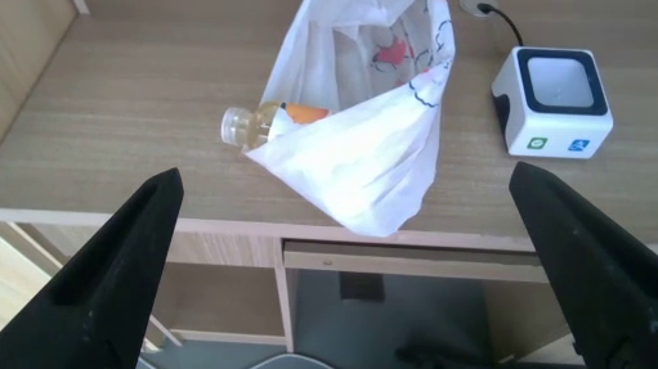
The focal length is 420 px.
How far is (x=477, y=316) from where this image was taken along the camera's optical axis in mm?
1071

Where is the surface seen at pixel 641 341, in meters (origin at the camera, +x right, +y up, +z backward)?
(0.057, -0.029, -0.079)

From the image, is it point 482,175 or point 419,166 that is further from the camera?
point 482,175

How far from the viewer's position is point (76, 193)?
41.3cm

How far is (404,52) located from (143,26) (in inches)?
13.95

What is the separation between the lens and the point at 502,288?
1019 millimetres

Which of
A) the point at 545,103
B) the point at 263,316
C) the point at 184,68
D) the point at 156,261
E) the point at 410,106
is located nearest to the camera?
the point at 156,261

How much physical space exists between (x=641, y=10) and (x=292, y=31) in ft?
1.803

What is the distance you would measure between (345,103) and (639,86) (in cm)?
38.6

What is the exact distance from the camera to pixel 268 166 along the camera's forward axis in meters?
0.419

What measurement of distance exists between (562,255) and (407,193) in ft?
0.956

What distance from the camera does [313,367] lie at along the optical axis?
0.978 meters

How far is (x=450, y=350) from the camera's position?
1.020m

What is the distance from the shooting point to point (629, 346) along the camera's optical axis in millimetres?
83

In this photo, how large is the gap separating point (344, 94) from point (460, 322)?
782mm

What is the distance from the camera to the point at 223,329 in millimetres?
922

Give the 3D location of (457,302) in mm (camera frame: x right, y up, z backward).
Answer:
(327, -303, -1090)

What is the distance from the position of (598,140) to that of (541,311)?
0.514 metres

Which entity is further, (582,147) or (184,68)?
(184,68)

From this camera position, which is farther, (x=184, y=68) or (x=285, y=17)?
(x=285, y=17)

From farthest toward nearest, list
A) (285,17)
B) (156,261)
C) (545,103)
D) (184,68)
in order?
(285,17)
(184,68)
(545,103)
(156,261)

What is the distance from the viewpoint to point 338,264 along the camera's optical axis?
52.6 centimetres

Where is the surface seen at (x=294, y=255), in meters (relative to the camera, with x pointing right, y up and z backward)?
(-0.042, -0.085, -0.501)
